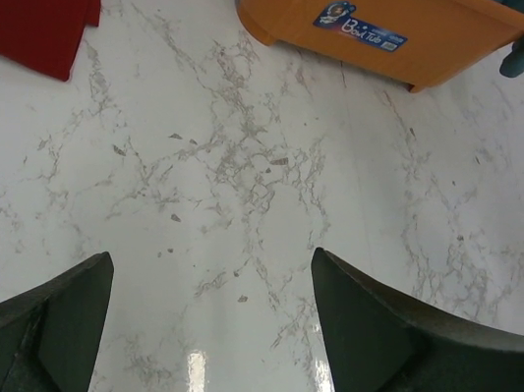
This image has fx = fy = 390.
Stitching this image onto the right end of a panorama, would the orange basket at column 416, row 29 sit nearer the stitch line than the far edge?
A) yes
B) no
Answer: B) no
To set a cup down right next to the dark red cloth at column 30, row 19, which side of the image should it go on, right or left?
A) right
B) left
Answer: B) left
